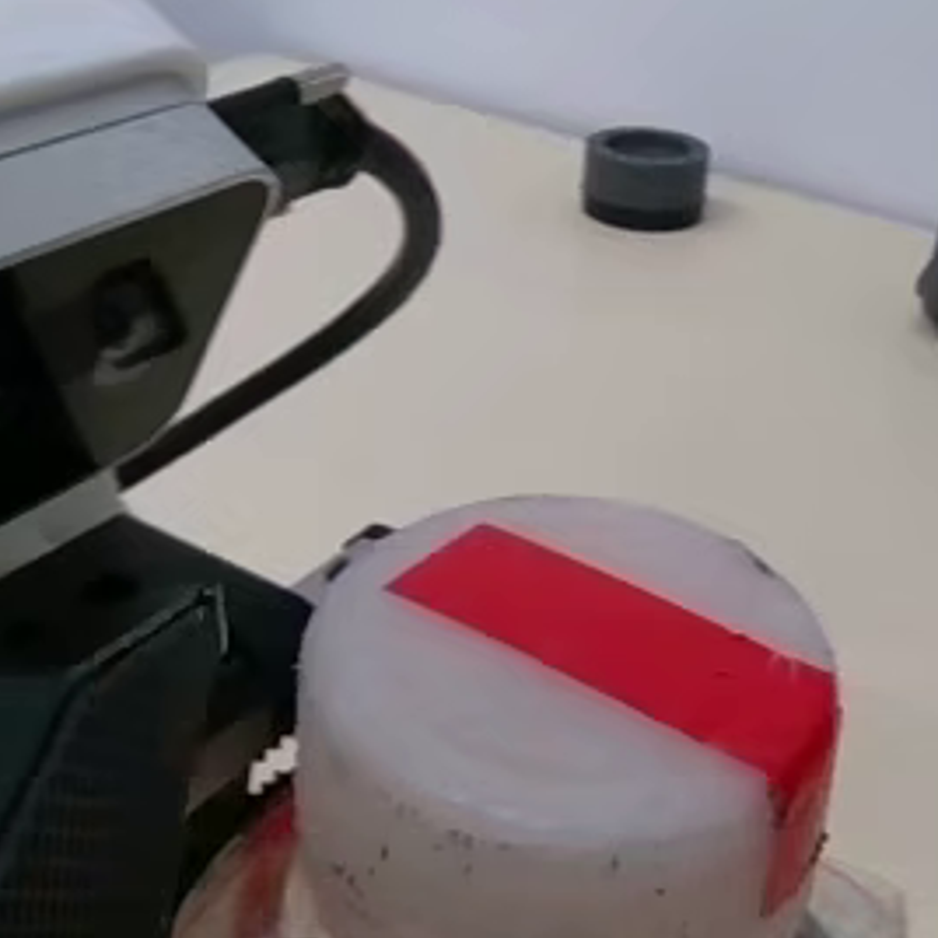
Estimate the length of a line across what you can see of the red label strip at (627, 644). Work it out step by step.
Physical size ≈ 3.4 cm
Edges: (488, 525), (820, 810)
Apparent size = sqrt((820 - 488)^2 + (810 - 525)^2) = 438 px
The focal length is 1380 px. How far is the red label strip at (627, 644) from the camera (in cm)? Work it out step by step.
Distance from the camera = focal length * physical size / apparent size = 1380 * 3.4 / 438 = 10.7 cm
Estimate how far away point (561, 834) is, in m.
0.089
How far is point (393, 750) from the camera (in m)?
0.096
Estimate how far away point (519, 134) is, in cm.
79.9
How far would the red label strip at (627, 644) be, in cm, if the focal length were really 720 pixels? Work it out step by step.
Distance from the camera = focal length * physical size / apparent size = 720 * 3.4 / 438 = 5.6 cm
